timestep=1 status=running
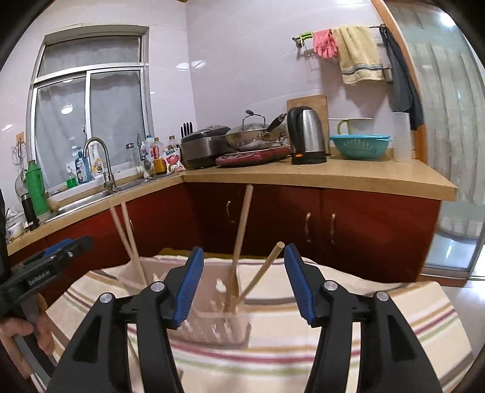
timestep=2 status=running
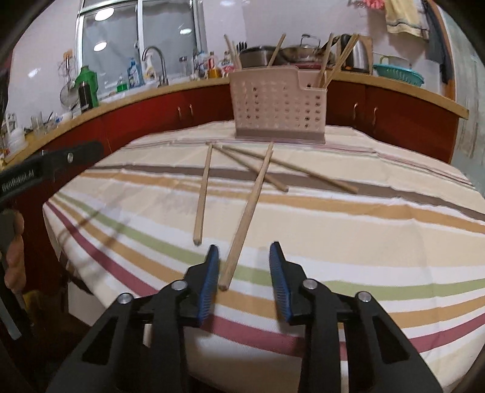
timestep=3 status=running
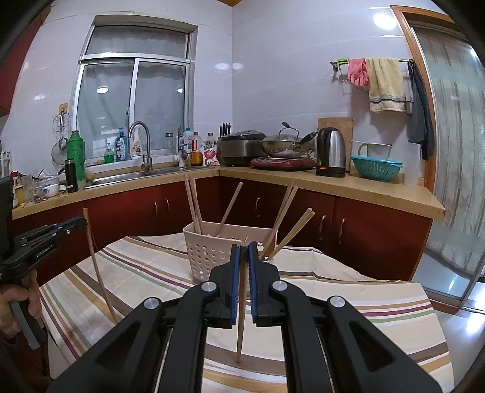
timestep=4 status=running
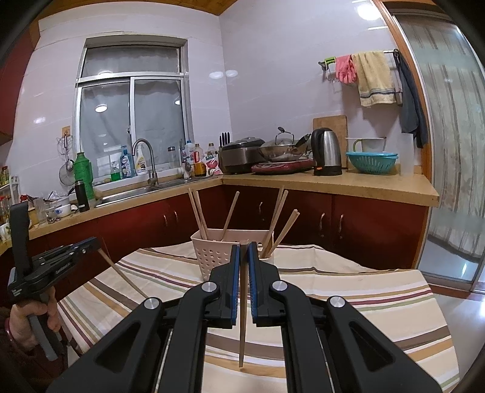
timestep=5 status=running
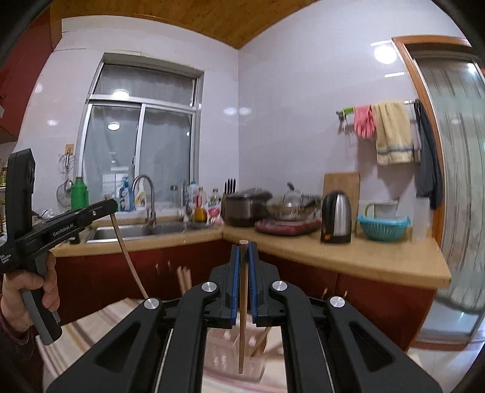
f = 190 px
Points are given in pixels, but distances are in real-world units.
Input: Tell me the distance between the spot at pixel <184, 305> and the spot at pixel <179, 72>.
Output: 213 cm
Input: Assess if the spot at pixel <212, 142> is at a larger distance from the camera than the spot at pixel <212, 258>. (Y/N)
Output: Y
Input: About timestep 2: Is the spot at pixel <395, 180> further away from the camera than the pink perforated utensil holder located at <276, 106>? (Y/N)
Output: N
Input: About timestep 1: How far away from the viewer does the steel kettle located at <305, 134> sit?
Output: 63 cm
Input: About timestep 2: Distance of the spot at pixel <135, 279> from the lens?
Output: 12 cm
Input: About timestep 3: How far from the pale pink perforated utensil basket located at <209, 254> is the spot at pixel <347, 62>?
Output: 127 cm
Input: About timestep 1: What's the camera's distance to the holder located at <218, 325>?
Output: 21 cm
